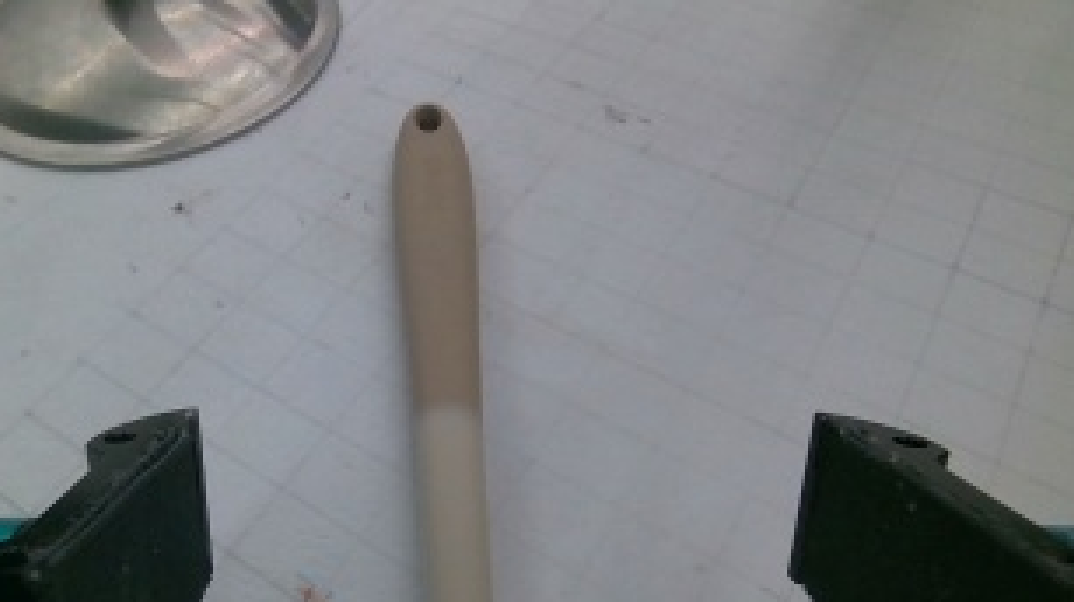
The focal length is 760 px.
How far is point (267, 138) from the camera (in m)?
0.255
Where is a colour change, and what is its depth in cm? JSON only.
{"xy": [449, 418], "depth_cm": 19.2}
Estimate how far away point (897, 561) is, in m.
0.081
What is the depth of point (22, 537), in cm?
7.0
